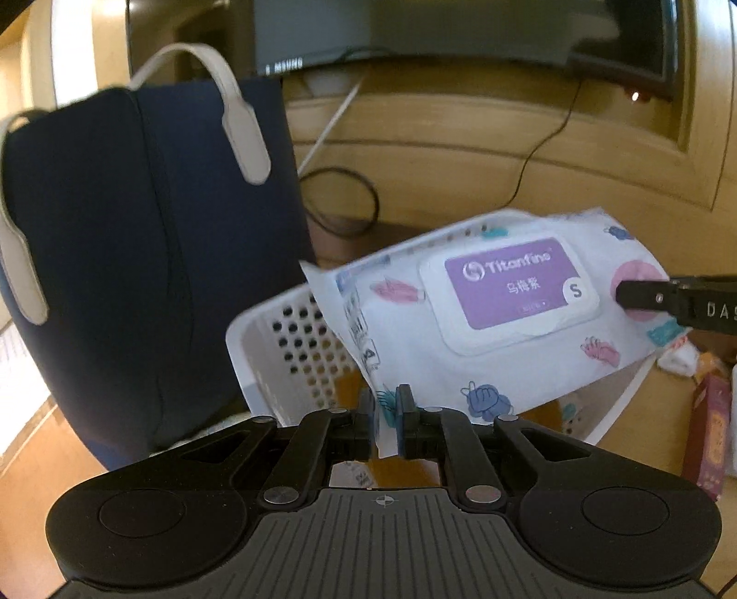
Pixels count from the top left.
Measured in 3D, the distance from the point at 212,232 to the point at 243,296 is 6.1 cm.
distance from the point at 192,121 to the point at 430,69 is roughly 29.6 cm
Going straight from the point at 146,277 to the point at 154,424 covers 13.7 cm.
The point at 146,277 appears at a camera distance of 16.8 cm.
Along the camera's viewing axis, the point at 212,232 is 20.2 cm out.
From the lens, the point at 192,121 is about 15.6 cm away.
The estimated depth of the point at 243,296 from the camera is 24.8 cm.
